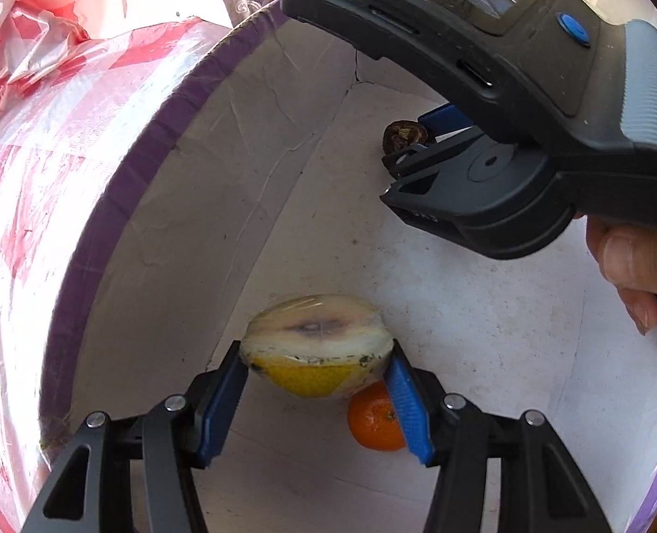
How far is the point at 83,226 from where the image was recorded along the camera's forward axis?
0.190 ft

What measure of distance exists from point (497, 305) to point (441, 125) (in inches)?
4.82

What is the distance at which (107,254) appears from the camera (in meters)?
0.065

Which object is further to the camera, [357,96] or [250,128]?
[357,96]

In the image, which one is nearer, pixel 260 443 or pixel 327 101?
pixel 260 443

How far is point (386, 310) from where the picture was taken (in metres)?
0.161

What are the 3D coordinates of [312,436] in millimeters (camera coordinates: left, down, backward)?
(8, 95, -141)

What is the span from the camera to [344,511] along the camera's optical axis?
0.125m

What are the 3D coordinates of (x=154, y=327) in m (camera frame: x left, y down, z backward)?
(0.066, 0.023, -0.093)

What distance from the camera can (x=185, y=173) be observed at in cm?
8.8

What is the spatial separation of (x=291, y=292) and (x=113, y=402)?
113 mm

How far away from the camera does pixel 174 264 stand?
0.096m

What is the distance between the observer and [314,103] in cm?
16.2

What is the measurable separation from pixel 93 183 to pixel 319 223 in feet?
0.434

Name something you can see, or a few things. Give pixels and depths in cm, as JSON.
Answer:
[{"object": "floor", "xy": [333, 455], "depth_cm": 13.8}]

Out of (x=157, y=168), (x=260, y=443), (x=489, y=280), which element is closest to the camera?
(x=157, y=168)

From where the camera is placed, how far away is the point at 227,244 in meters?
0.131
